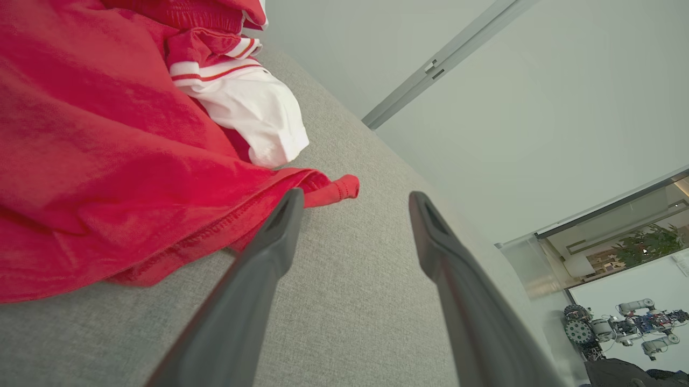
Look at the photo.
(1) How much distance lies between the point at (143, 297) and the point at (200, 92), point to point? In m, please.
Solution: 0.136 m.
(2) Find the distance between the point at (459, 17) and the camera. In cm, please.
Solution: 57.0 cm.
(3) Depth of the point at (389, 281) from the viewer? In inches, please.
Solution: 10.3 in.
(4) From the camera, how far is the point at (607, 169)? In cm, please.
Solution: 84.9 cm.
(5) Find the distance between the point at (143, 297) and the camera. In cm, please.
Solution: 13.0 cm.
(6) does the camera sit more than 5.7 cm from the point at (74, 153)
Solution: Yes.
